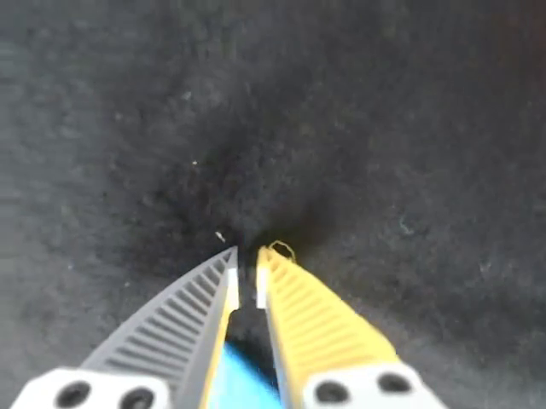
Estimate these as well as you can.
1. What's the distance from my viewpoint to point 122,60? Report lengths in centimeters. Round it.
roughly 9 centimeters
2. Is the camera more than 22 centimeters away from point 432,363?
no
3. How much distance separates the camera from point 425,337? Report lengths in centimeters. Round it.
roughly 12 centimeters
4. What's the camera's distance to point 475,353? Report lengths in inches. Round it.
roughly 5 inches
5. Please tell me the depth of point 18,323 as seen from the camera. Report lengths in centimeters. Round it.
roughly 12 centimeters
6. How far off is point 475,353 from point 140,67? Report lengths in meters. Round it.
roughly 0.13 meters
